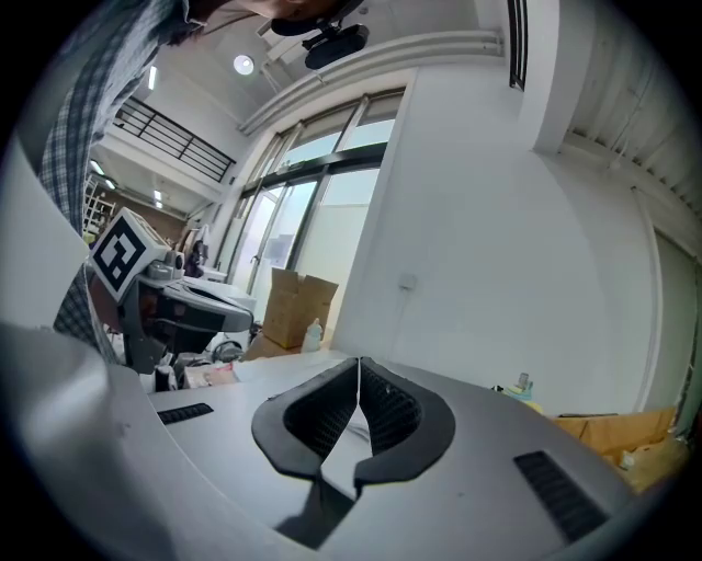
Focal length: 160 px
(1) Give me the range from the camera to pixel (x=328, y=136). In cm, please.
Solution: 236.1 centimetres
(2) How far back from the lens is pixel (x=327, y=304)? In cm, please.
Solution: 111.7 centimetres
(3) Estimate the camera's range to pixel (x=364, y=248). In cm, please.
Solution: 106.2 centimetres
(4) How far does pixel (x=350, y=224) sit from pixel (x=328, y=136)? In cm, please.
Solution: 211.1 centimetres
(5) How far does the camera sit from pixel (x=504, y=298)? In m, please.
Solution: 0.666 metres
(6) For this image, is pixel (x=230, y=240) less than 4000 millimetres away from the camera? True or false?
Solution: True
